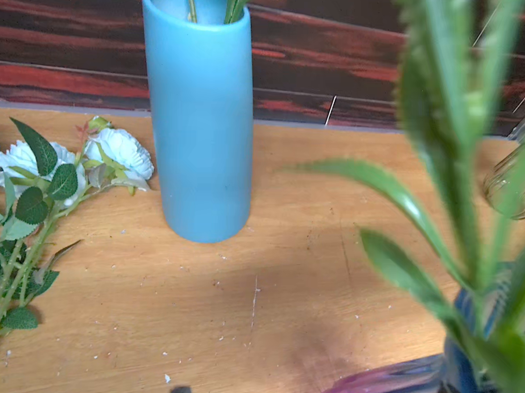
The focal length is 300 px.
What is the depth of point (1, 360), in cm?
24.1
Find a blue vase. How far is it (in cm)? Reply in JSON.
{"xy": [197, 56], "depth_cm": 20.6}
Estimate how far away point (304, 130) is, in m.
0.511
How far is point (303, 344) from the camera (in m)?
0.307
